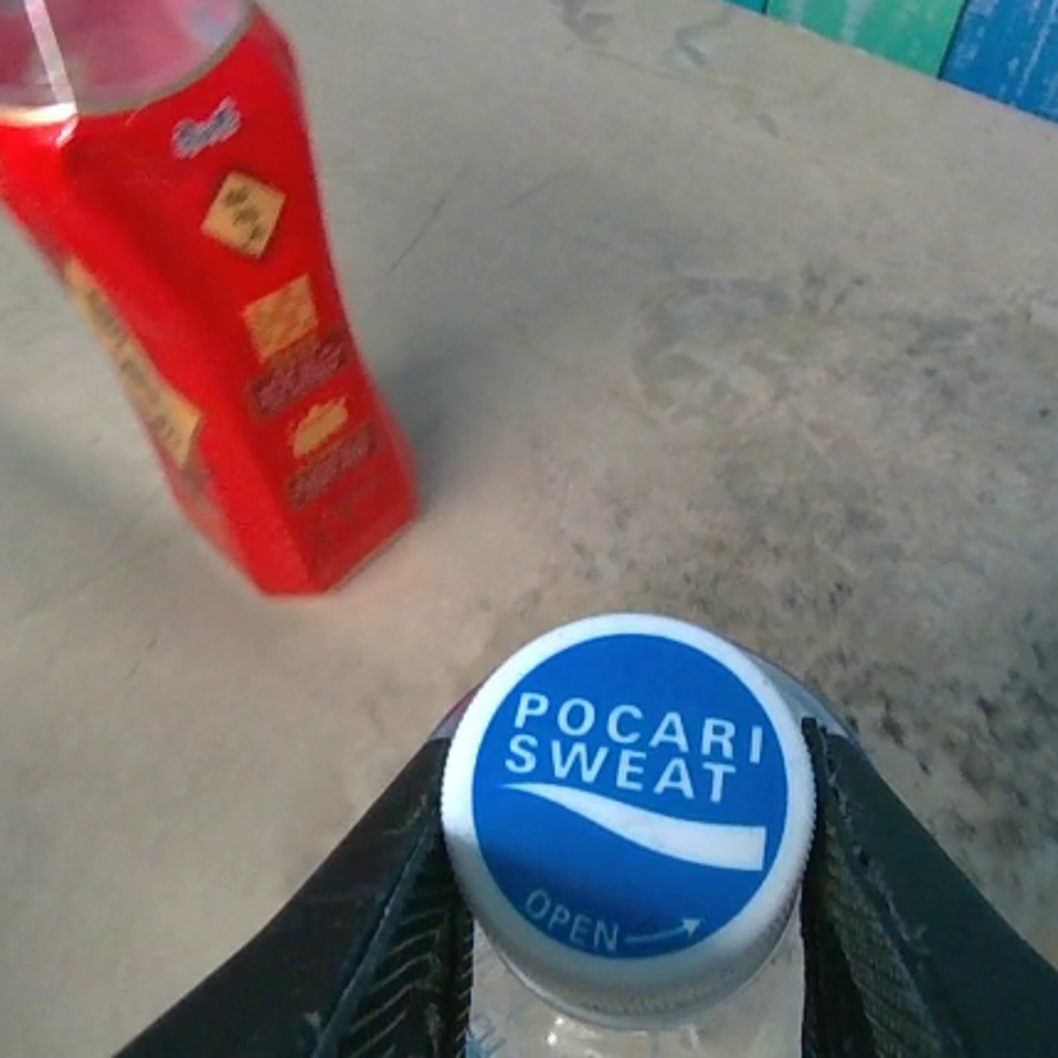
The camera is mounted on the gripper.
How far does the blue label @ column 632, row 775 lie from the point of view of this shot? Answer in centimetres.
7.9cm.
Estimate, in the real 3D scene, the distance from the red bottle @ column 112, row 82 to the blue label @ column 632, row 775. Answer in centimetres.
14.2cm.
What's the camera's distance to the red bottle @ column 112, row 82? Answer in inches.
6.1in.
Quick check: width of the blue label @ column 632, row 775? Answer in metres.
0.025m.
